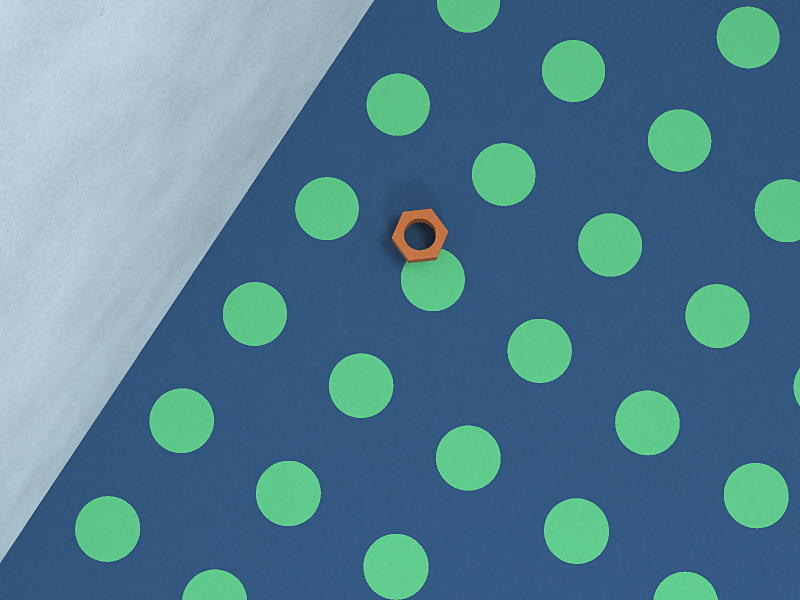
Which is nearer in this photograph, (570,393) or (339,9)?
(339,9)

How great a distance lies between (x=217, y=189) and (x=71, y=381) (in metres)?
0.059

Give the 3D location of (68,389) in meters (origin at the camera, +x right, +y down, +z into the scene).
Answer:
(-0.076, 0.020, 0.340)

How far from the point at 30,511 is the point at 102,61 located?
0.611ft

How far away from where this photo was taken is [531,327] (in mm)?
392

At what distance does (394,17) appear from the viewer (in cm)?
40.0

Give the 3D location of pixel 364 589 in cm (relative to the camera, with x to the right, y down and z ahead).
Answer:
(-0.9, 7.5, 38.6)

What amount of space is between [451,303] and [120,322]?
9.1cm

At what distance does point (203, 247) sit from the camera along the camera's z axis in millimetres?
387

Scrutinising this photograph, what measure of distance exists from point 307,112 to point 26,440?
0.120 m

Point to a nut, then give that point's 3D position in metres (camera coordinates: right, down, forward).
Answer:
[423,218], at (0.006, -0.021, 0.388)

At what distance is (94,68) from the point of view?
0.227m

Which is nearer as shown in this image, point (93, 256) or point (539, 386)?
point (93, 256)

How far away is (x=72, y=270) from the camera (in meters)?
0.284

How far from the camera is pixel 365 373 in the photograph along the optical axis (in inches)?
15.41

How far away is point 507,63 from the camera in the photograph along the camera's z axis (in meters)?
0.399

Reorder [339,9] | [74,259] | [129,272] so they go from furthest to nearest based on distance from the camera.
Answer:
1. [339,9]
2. [129,272]
3. [74,259]

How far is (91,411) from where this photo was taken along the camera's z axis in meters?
0.379
